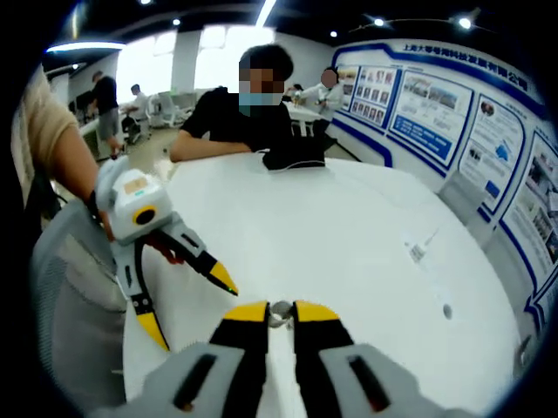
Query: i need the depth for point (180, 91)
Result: 305.6cm.
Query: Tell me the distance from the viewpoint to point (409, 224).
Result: 46.4cm.
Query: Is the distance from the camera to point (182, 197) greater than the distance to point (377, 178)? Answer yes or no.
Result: No.
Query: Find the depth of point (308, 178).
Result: 55.4cm.
